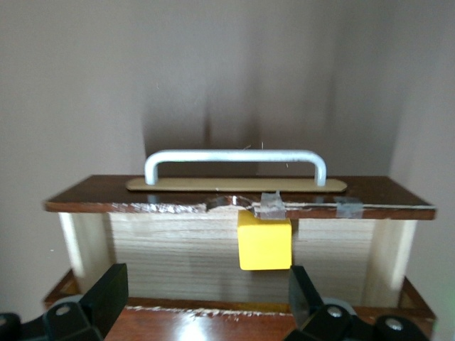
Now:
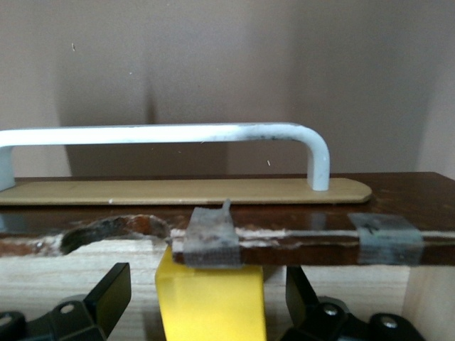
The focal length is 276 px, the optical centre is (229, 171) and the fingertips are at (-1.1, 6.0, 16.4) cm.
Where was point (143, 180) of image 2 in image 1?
[226, 179]
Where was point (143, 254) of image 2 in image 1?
[217, 221]
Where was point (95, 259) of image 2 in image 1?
[187, 224]
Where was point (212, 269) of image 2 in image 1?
[272, 220]
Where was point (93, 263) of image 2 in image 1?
[186, 226]
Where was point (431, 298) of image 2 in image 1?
[381, 245]
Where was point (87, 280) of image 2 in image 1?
[182, 236]
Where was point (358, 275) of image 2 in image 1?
[343, 235]
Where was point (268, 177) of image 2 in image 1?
[293, 178]
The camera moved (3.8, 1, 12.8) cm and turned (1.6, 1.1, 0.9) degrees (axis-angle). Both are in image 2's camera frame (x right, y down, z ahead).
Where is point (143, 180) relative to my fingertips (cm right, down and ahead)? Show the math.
Same point in image 1: (226, 179)
Lens distortion: small
Corrected for the turn = (226, 179) rotated by (-1.6, -1.1, -0.9) degrees = (221, 187)
Shift in x = 221 - 143 = 78 px
Pixels from centre = 221 - 229 = -8 px
Depth = (focal length * move right - pixels from centre * move ahead) / shift = (276 * 3.8 - (-8) * 12.8) / 78 = (1048.8 - (-102.4)) / 78 = 1151.2 / 78 = 14.8 cm
Right of the camera = (x - centre x) * depth / focal length = (143 - 229) * 14.8 / 276 = -4.6 cm
Down from the camera = (y - centre y) * depth / focal length = (180 - 171) * 14.8 / 276 = 0.5 cm
From the fingertips = (right, down, depth) - fingertips = (-4.6, 0.5, 14.8) - (-1.1, 6.0, 16.4) = (-3.5, -5.5, -1.6) cm
If I closed now, would that point be between the fingertips? no
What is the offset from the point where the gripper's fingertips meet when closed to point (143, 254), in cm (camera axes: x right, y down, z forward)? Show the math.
Same point in image 1: (217, 221)
Lens distortion: small
Corrected for the turn = (217, 221) rotated by (-1.6, -1.1, -0.9) degrees = (212, 229)
Shift in x = 212 - 143 = 69 px
Pixels from centre = 212 - 229 = -17 px
Depth = (focal length * move right - pixels from centre * move ahead) / shift = (276 * 3.8 - (-17) * 12.8) / 69 = (1048.8 - (-217.6)) / 69 = 1266.4 / 69 = 18.4 cm
Right of the camera = (x - centre x) * depth / focal length = (143 - 229) * 18.4 / 276 = -5.7 cm
Down from the camera = (y - centre y) * depth / focal length = (254 - 171) * 18.4 / 276 = 5.5 cm
From the fingertips = (right, down, depth) - fingertips = (-5.7, 5.5, 18.4) - (-1.1, 6.0, 16.4) = (-4.6, -0.5, 2.0) cm
If I closed now, would that point be between the fingertips? no
